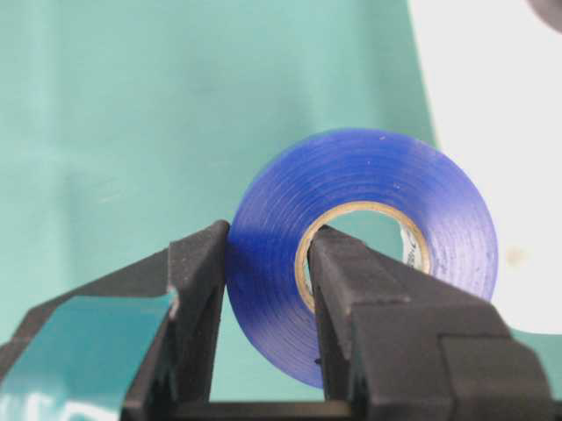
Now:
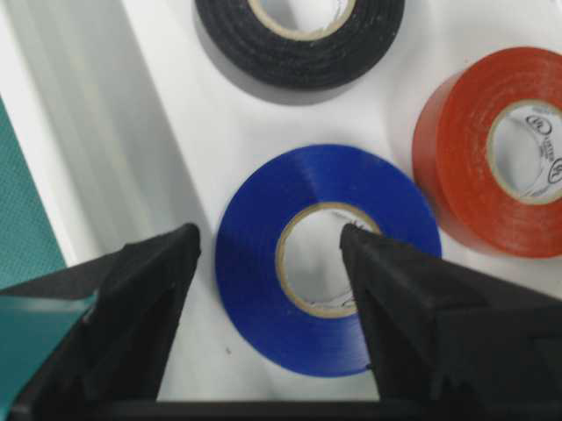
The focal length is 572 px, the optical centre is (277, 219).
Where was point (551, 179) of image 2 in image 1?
out of view
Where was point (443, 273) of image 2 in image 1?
on the gripper
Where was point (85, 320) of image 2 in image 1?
on the gripper
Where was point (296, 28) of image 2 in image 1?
out of view
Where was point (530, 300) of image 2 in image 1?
on the gripper
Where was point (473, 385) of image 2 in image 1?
on the gripper
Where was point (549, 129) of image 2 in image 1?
out of view
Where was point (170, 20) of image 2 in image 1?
out of view
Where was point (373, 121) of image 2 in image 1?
out of view
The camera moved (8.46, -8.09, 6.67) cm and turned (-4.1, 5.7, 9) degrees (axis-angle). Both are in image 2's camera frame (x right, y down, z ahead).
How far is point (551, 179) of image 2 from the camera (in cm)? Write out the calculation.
Match in image 1: out of view, so can't triangulate
Depth by eye ≈ 20.1 cm
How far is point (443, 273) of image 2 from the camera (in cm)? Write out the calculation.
Match in image 1: it moves with the camera, so can't triangulate
Depth by eye ≈ 10.9 cm
